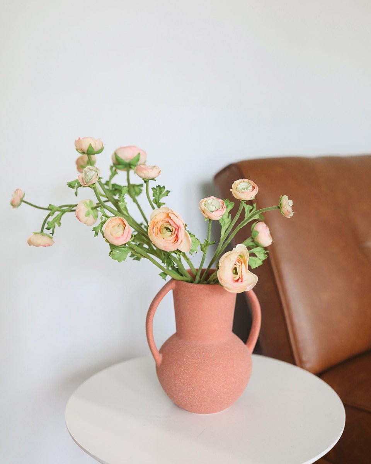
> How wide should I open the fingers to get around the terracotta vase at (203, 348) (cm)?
16.2
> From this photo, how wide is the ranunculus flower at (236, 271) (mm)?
64
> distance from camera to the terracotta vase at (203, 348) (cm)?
110.8
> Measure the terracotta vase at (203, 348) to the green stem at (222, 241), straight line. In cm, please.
16.9
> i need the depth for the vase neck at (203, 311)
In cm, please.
110.5
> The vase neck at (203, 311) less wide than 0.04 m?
No.
